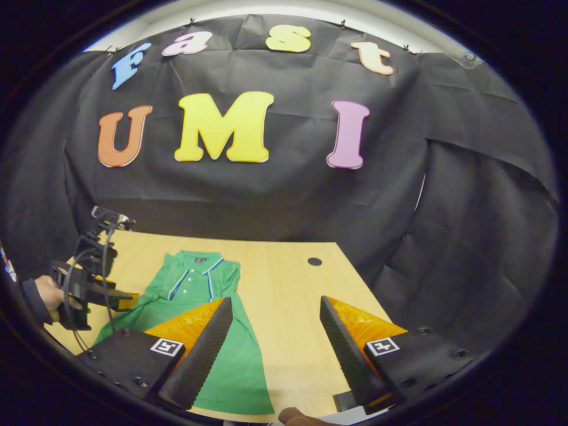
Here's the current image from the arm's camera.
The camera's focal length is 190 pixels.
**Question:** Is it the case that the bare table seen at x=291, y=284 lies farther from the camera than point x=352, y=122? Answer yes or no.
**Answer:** no

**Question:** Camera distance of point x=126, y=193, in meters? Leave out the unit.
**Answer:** 0.587

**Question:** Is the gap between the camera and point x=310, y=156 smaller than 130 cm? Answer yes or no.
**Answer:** yes

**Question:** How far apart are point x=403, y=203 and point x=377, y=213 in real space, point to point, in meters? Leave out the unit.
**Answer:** 0.155

